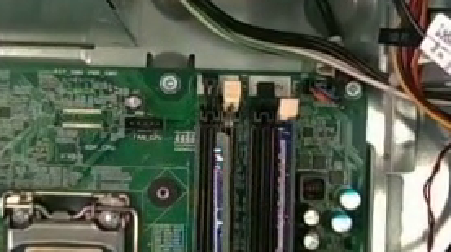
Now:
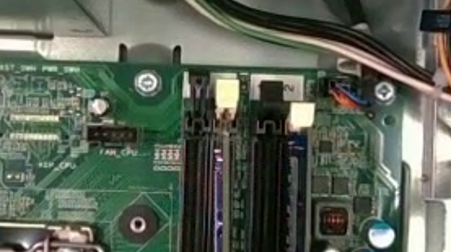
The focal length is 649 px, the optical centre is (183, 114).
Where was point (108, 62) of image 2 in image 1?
[139, 67]
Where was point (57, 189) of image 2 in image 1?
[100, 166]
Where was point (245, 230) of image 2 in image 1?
[245, 196]
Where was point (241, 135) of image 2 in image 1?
[243, 123]
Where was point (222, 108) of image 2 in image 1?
[228, 102]
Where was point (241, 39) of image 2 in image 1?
[242, 49]
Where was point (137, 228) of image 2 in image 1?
[162, 195]
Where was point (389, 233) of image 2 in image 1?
[357, 198]
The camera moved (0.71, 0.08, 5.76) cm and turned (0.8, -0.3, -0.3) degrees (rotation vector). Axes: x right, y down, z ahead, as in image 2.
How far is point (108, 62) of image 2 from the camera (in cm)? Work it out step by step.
In image 1: (139, 67)
Lens distortion: small
With the camera's turn undone = (139, 67) rotated by (-0.8, 0.3, 0.3) degrees = (143, 76)
Disparity in x = 143 - 108 = 35 px
Pixels from centre = 143 - 183 = -40 px
Depth = (focal length × move right - pixels from centre × move ahead) / disparity = (649 × 0.71 - (-40) × 5.76) / 35 = (460.79 - (-230.4)) / 35 = 691.19 / 35 = 19.7 cm
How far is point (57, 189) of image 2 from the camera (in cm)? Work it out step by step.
In image 1: (100, 166)
Lens distortion: small
With the camera's turn undone = (100, 166) rotated by (-0.8, 0.3, 0.3) degrees = (103, 175)
Disparity in x = 103 - 57 = 46 px
Pixels from centre = 103 - 183 = -80 px
Depth = (focal length × move right - pixels from centre × move ahead) / disparity = (649 × 0.71 - (-80) × 5.76) / 46 = (460.79 - (-460.8)) / 46 = 921.59 / 46 = 20.0 cm
